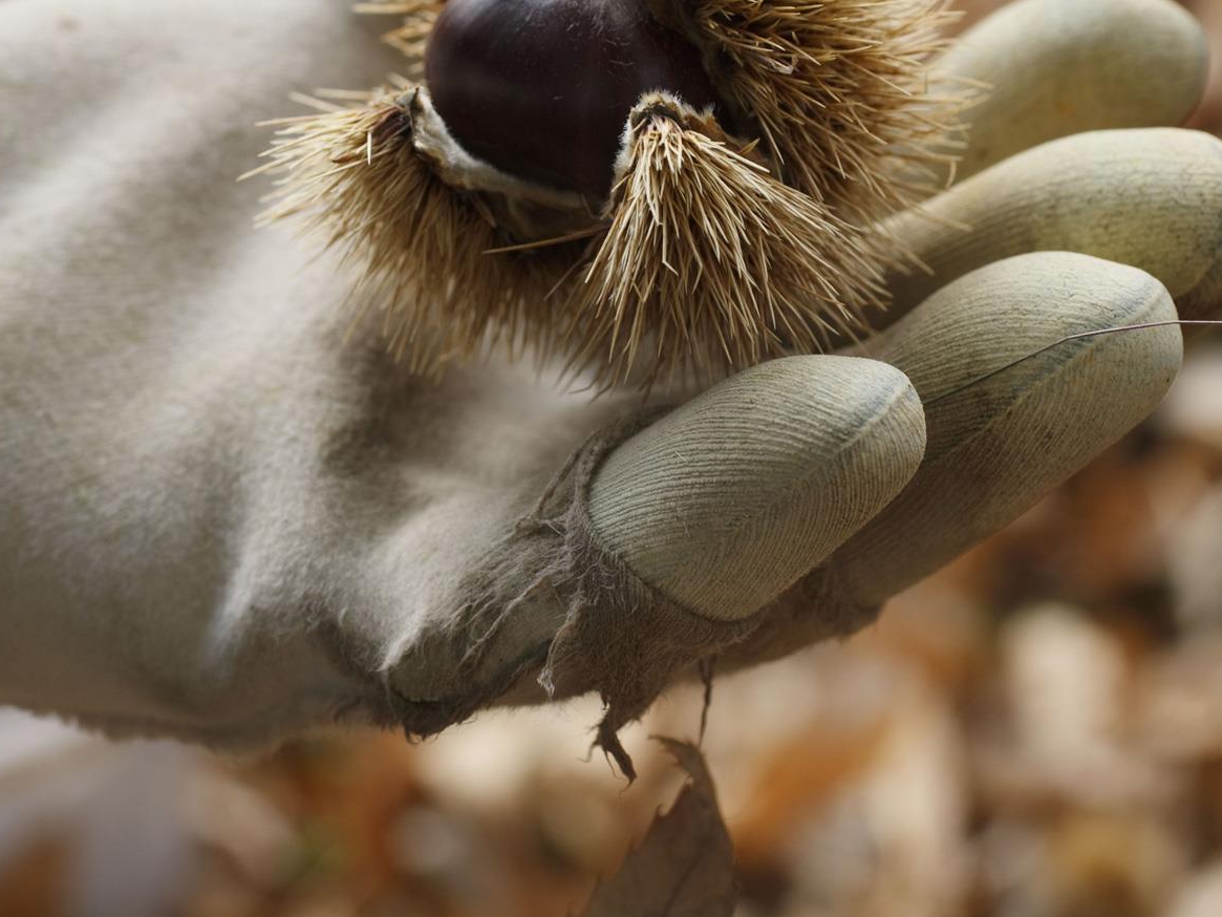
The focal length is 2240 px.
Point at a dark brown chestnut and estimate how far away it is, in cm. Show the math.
Pixel: (553, 68)
Edges: (424, 70), (702, 66)
Apparent size = √((702 − 424)² + (70 − 66)²) = 278 px
Real size ≈ 2.6 cm
Distance from the camera = focal length × real size ÷ apparent size = 2240 × 2.6 ÷ 278 = 20.9 cm
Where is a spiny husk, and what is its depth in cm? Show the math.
Pixel: (676, 178)
Edges: (271, 215), (947, 16)
Apparent size = √((947 − 271)² + (215 − 16)²) = 705 px
Real size ≈ 6.8 cm
Distance from the camera = focal length × real size ÷ apparent size = 2240 × 6.8 ÷ 705 = 21.6 cm
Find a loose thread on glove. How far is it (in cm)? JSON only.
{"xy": [1058, 344], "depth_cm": 19.6}
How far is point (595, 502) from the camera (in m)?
0.195
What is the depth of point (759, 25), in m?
0.213
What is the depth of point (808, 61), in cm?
21.2
